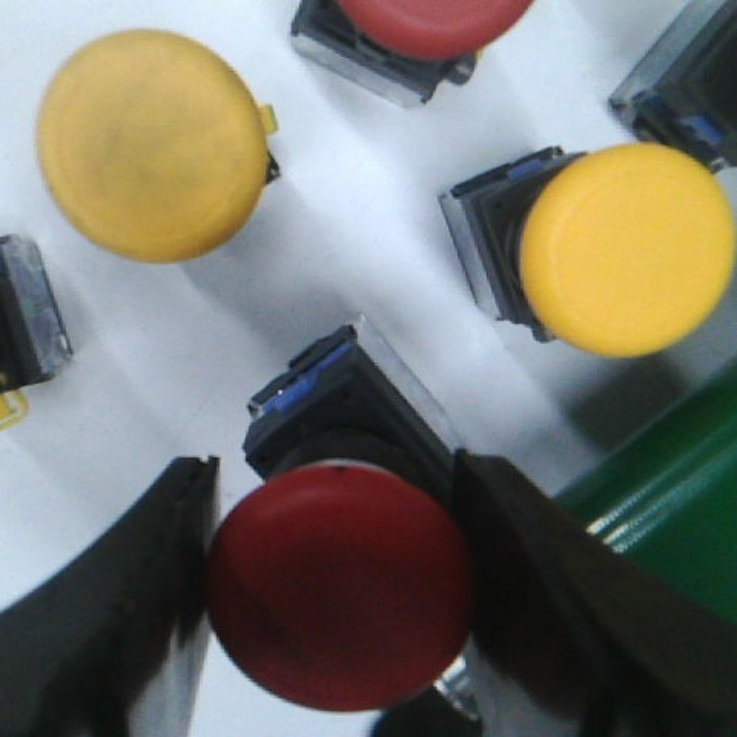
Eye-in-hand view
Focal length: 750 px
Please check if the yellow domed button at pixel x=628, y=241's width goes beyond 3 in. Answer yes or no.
No

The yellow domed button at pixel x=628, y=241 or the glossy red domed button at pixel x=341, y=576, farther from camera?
The yellow domed button is further.

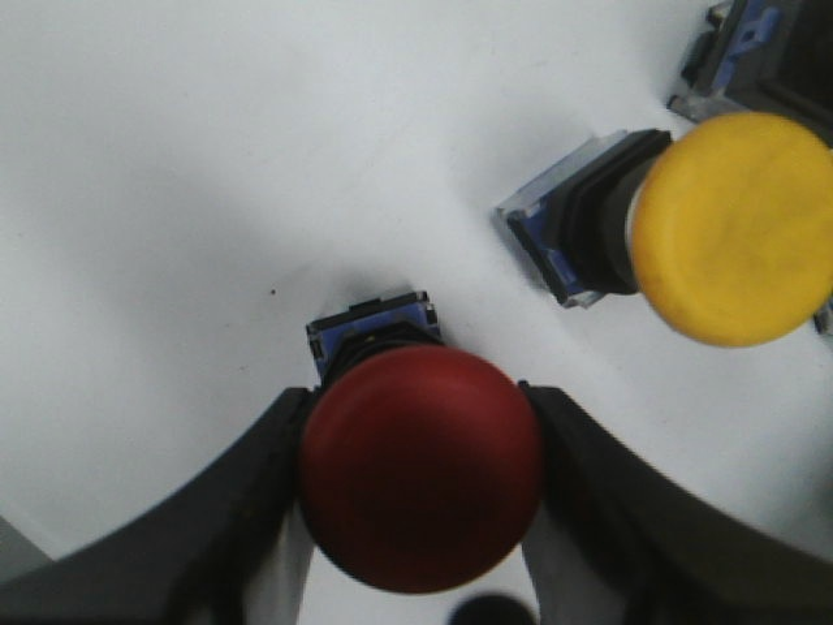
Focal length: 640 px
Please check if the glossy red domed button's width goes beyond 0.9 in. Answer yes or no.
Yes

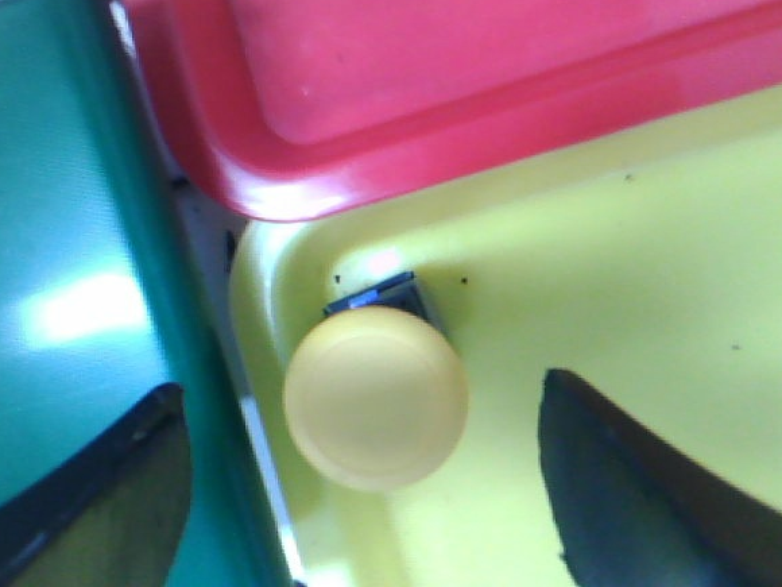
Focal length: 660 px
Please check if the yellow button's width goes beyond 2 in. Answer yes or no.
No

